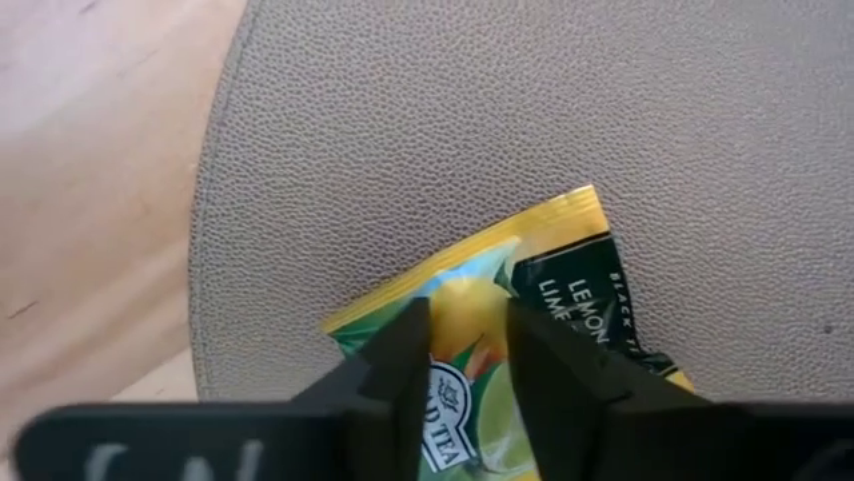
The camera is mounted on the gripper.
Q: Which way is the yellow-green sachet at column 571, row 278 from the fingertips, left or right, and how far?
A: Right by 0.024 m
